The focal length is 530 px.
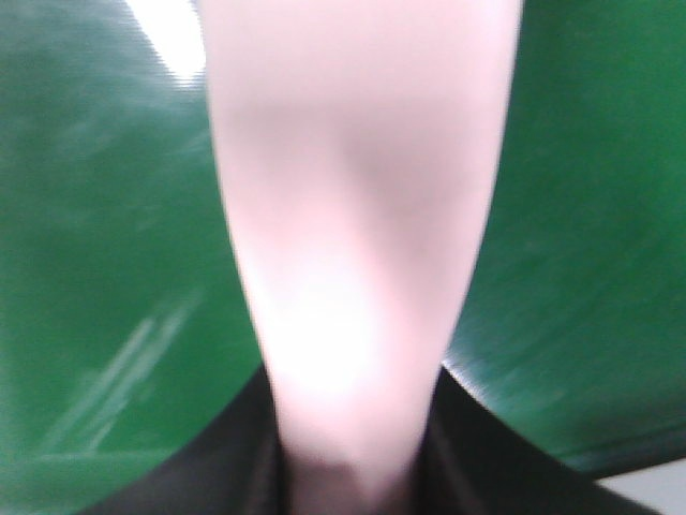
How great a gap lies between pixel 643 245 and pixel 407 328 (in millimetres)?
149

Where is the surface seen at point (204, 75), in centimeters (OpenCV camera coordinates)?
(-4.4, -5.2, 16.9)

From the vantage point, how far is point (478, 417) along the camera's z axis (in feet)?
0.269

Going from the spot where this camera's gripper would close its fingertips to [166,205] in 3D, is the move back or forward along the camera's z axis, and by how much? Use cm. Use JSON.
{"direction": "forward", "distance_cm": 6.5}

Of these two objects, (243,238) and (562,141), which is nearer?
(243,238)

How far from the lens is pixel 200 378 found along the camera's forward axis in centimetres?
21.2

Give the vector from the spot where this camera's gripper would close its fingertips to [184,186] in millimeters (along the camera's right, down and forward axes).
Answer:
(-55, -49, 63)

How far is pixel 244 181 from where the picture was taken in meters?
0.083

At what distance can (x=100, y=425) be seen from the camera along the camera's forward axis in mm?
218

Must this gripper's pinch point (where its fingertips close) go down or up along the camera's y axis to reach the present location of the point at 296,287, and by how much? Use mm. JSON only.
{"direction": "up", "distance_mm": 23}

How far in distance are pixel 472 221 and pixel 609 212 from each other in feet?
0.408

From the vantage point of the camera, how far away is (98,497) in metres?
0.232

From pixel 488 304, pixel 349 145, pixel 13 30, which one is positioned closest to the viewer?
pixel 349 145

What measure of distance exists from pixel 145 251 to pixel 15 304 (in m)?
0.054

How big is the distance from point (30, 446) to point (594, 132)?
9.83 inches

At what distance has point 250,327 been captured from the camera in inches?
7.99

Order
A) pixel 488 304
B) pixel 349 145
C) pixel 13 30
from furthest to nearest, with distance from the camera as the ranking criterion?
pixel 488 304 → pixel 13 30 → pixel 349 145

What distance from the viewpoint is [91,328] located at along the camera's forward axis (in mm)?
202

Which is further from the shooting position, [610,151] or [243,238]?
[610,151]

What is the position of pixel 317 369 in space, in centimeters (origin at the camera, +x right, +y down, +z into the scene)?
(-0.4, 2.0, 8.3)

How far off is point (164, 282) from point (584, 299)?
15.7 centimetres

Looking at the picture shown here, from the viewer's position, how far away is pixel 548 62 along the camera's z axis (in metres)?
0.172

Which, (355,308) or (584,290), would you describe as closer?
(355,308)

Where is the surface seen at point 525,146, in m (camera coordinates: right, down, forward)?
(0.062, -0.032, 0.180)

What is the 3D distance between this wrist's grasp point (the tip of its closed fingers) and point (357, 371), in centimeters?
3.8

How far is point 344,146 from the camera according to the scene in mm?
77

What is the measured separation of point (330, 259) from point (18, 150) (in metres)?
0.146
